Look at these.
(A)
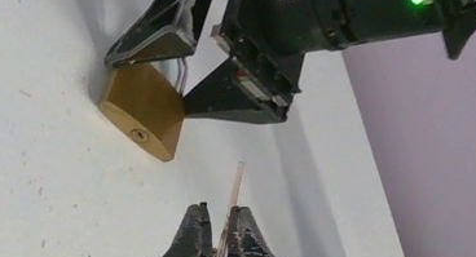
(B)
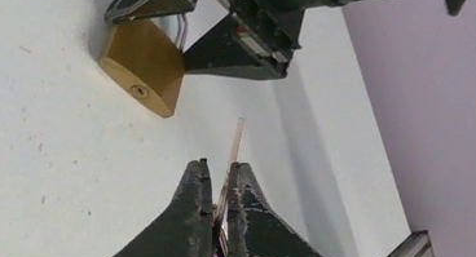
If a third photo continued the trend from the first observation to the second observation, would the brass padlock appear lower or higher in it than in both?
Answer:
Higher
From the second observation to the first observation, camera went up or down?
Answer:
Up
